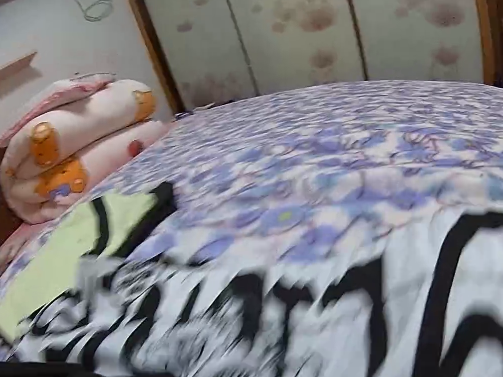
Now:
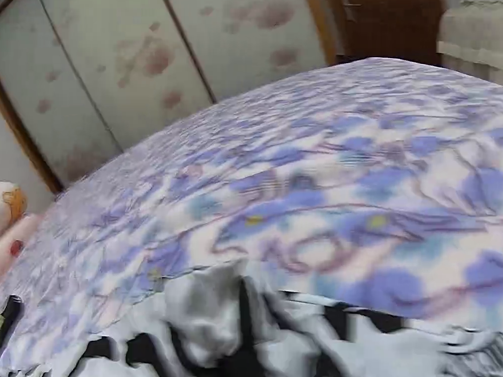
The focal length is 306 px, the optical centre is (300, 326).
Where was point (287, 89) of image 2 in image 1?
[472, 96]
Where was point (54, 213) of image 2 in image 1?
[187, 126]
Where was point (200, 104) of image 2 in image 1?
[352, 74]
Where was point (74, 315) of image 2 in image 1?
[331, 229]
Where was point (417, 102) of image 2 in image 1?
out of view
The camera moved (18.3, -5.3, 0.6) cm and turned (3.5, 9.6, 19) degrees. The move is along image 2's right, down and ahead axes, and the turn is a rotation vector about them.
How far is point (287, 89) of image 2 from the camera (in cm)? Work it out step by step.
Match in image 1: (472, 96)
Lens distortion: too large to triangulate
Depth ≈ 67.0 cm
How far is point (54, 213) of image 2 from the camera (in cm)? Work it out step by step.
Match in image 1: (187, 126)
Lens distortion: too large to triangulate
Depth ≈ 81.8 cm
